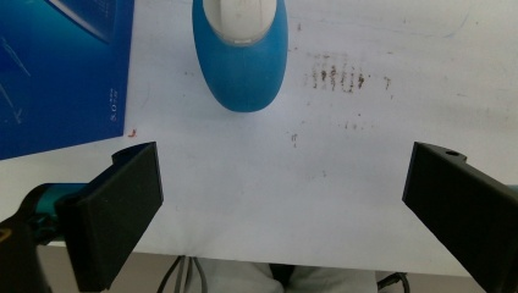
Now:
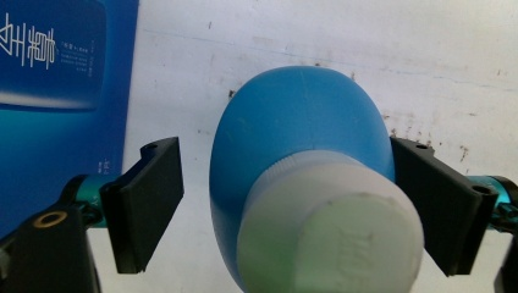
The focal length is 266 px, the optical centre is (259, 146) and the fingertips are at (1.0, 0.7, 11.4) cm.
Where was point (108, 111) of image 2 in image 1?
[117, 48]
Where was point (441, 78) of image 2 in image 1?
[364, 26]
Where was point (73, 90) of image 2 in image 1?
[97, 22]
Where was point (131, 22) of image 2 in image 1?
out of view
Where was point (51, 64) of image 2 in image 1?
out of view
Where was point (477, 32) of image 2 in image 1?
out of view
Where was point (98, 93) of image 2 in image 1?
[111, 32]
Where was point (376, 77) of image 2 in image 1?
[317, 27]
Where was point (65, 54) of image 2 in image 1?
out of view
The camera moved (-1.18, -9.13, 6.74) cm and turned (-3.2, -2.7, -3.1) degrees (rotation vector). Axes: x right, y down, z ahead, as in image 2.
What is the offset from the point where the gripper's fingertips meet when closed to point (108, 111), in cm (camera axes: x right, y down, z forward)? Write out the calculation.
In image 1: (117, 48)
Lens distortion: small
Corrected for the turn = (117, 48) rotated by (3.2, 2.7, 3.1) degrees = (136, 26)
Disparity in y = 26 - 111 = -85 px
Pixels from centre = 26 - 146 = -120 px
Depth = (focal length * move down - pixels from centre * move ahead) / disparity = (266 * (-9.13) - (-120) * 6.74) / (-85) = (-2428.58 - (-808.8)) / (-85) = -1619.78 / (-85) = 19.1 cm
Right of the camera = (x - centre x) * depth / focal length = (108 - 259) * 19.1 / 266 = -10.8 cm
Down from the camera = (y - centre y) * depth / focal length = (111 - 146) * 19.1 / 266 = -2.5 cm
Offset = (right, down, depth) - fingertips = (-10.8, -2.5, 19.1) - (1.0, 0.7, 11.4) = (-11.8, -3.2, 7.7) cm
If I closed now, would that point be between the fingertips? no
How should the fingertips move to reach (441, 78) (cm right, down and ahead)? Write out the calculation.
In image 1: (364, 26)
Lens distortion: small
Corrected for the turn = (364, 26) rotated by (3.2, 2.7, 3.1) degrees = (389, 11)
Disparity in y = 11 - 78 = -67 px
Pixels from centre = 11 - 146 = -135 px
Depth = (focal length * move down - pixels from centre * move ahead) / disparity = (266 * (-9.13) - (-135) * 6.74) / (-67) = (-2428.58 - (-909.9)) / (-67) = -1518.68 / (-67) = 22.7 cm
Right of the camera ~ 15.7 cm
Down from the camera ~ -5.9 cm
Offset = (right, down, depth) - fingertips = (15.7, -5.9, 22.7) - (1.0, 0.7, 11.4) = (14.7, -6.6, 11.3) cm
If I closed now, would that point be between the fingertips? no
